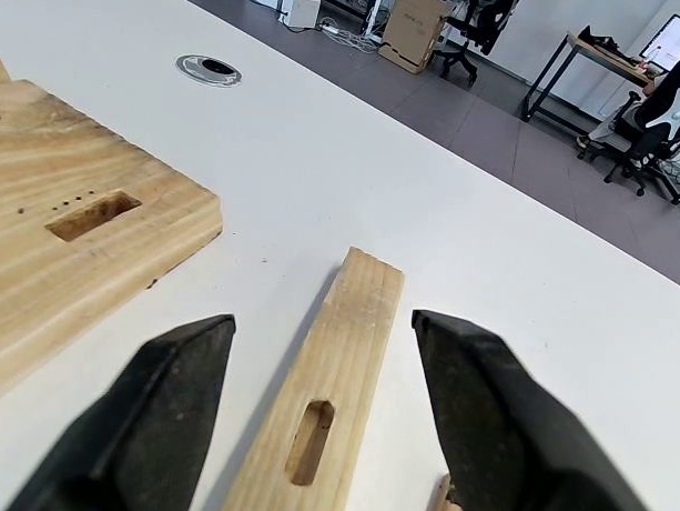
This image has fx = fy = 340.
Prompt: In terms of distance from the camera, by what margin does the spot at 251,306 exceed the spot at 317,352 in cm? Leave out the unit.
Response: 3.4

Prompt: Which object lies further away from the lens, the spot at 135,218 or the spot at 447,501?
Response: spot at 135,218

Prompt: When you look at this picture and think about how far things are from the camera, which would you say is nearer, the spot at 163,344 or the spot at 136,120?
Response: spot at 163,344

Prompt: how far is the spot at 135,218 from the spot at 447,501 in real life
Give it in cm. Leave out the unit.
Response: 18.3

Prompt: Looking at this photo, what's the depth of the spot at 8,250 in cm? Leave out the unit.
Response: 12.5

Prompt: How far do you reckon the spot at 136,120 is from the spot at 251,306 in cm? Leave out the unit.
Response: 18.0

